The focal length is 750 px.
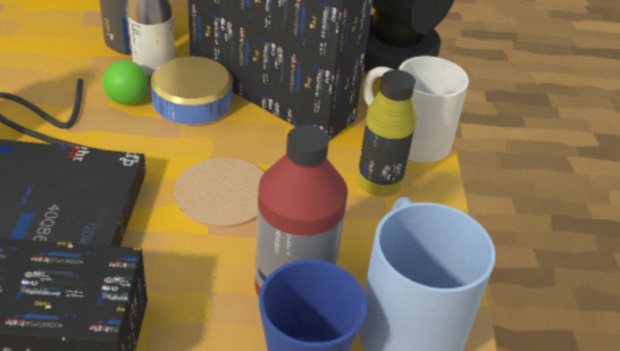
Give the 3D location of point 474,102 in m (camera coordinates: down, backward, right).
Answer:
(-0.203, -2.083, 0.457)

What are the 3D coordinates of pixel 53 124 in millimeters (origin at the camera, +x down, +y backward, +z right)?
(-52, -758, -259)

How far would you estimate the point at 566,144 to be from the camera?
1974 millimetres

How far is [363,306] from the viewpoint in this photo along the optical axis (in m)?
0.523

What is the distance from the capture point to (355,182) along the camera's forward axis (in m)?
0.734

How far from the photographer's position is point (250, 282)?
63.1 centimetres

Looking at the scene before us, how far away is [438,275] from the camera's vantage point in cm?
61.1

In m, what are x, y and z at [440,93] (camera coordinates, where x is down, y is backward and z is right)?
(-0.085, -0.780, 0.136)

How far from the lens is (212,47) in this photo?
31.81 inches

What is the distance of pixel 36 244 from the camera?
0.560m

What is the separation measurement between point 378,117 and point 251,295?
19.2 centimetres

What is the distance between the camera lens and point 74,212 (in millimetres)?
641

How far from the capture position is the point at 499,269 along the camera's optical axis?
1.629m
